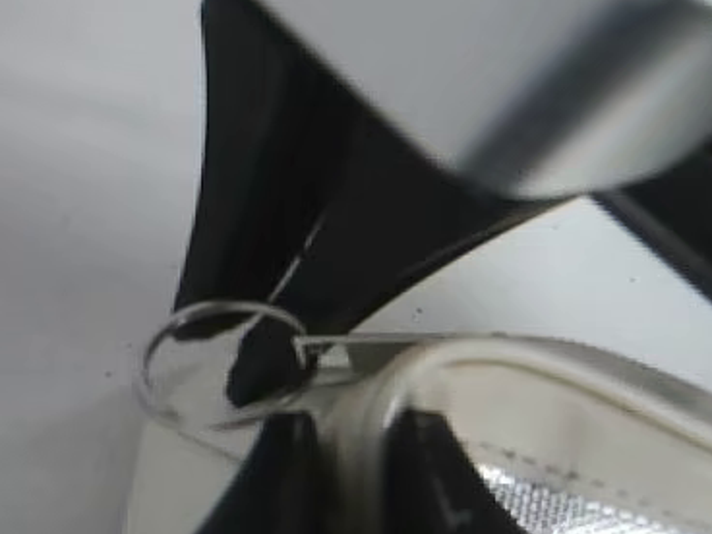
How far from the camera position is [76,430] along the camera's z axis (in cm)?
24.7

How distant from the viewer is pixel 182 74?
266 millimetres

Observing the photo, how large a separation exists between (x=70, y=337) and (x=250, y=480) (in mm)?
164

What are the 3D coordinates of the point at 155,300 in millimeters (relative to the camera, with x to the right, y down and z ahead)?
(-54, 9, 257)

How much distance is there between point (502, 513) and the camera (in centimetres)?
9.4

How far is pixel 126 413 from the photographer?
25.1cm

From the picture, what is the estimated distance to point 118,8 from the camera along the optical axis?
0.865 feet

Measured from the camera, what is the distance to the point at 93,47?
261 mm

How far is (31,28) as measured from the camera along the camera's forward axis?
257 millimetres

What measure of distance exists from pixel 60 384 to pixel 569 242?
0.153 m

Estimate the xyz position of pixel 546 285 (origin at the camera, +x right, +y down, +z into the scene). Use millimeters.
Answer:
(57, 5, 288)

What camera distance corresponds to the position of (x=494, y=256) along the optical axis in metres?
0.285

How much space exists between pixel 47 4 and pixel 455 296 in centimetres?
14.2

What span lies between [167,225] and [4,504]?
0.082 meters

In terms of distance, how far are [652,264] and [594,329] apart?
0.029m

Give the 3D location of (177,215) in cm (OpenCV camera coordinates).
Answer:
(-4.9, -1.4, 26.1)

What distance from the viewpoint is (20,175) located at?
0.251 m
